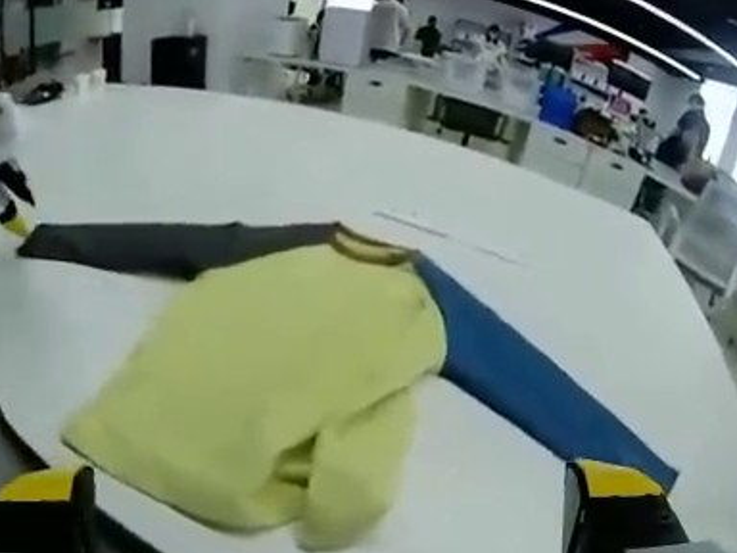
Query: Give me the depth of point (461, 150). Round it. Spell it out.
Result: forty-four inches
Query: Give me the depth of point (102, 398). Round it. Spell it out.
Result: eleven inches
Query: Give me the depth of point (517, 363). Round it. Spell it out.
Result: seventeen inches
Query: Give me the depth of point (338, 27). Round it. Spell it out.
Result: eighty-eight inches
